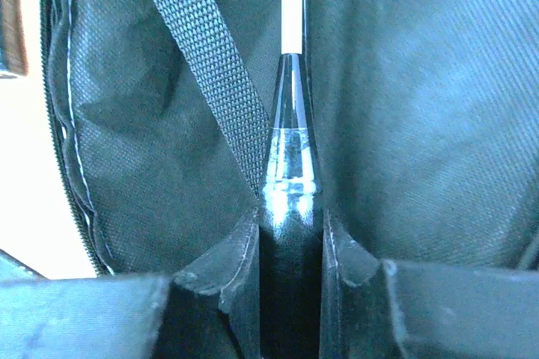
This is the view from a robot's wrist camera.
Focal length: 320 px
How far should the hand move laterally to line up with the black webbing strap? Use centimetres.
2.4 to the left
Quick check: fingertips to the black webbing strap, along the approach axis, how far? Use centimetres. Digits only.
4.4
